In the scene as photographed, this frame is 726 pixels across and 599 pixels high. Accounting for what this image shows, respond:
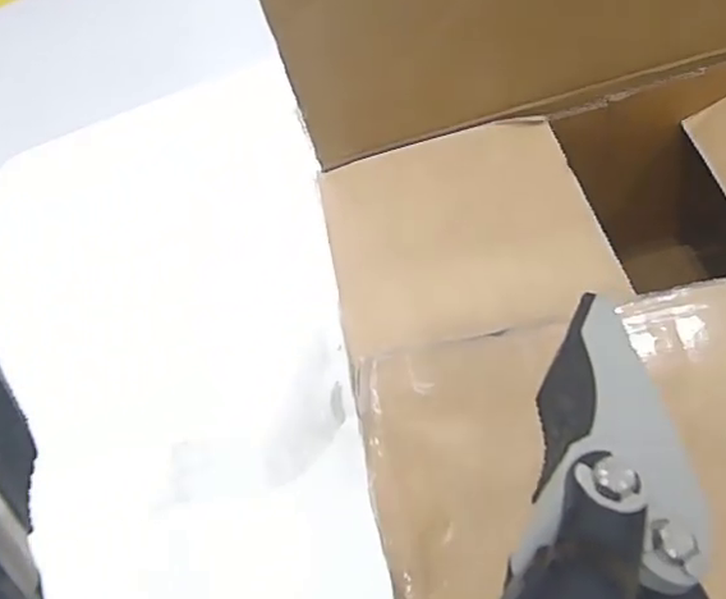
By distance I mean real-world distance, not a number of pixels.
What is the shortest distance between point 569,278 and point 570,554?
20.7 centimetres

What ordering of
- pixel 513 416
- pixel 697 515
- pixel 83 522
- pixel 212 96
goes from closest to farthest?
pixel 697 515 < pixel 513 416 < pixel 83 522 < pixel 212 96

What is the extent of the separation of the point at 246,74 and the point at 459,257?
0.432 meters

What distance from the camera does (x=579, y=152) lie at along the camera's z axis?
0.353 metres

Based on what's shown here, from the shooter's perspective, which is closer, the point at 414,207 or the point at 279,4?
the point at 279,4

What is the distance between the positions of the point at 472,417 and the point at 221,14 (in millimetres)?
1785

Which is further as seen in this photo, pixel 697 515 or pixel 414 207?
pixel 414 207

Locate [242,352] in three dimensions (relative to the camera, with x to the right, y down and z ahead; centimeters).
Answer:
(-9.3, 4.1, 47.0)

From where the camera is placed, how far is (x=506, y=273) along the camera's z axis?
0.922ft

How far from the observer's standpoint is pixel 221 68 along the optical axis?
1.611m

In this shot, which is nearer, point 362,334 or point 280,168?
point 362,334

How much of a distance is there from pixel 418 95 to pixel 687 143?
0.161 metres

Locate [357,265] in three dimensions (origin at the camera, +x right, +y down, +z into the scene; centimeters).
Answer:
(-0.3, -1.6, 30.1)

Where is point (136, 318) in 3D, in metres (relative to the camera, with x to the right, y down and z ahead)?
(-0.193, 0.017, 0.505)

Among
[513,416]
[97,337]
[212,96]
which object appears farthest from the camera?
[212,96]

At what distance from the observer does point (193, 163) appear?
580 millimetres

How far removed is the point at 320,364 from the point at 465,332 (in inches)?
7.90

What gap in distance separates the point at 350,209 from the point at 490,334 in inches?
3.90

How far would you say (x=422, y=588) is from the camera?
0.742ft

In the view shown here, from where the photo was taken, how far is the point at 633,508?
0.085 metres

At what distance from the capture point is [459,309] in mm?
278

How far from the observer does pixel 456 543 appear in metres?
0.231

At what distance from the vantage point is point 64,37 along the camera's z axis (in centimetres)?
185.1
